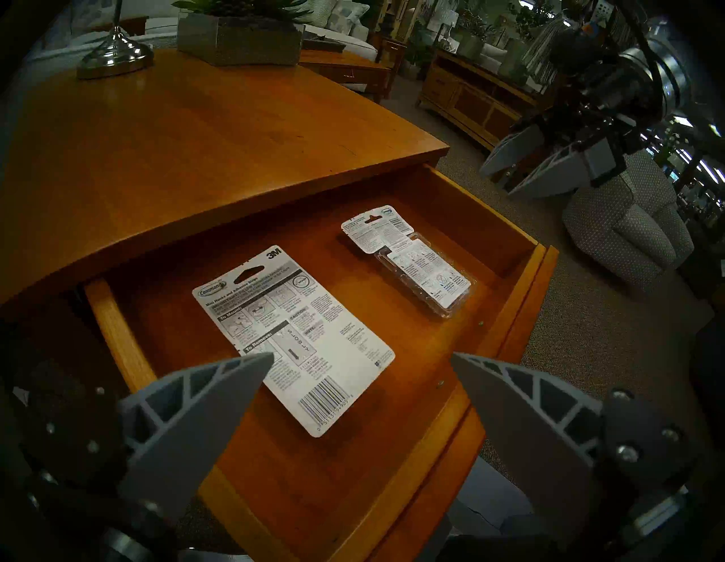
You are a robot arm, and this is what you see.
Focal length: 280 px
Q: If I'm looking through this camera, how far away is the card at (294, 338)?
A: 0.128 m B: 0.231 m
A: B
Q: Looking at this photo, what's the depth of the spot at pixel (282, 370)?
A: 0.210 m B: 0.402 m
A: A
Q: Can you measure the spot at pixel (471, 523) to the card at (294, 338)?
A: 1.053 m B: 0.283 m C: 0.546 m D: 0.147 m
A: C
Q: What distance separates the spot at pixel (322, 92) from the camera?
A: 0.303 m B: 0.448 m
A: B
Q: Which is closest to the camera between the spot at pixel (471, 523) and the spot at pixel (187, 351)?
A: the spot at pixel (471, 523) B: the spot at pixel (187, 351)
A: B
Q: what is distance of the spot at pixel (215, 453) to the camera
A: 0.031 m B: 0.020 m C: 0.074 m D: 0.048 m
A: C
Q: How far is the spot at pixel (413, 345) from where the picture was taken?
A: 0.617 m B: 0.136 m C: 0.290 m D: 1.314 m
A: C
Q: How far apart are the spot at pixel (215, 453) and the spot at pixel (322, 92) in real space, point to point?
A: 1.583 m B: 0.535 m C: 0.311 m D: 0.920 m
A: B
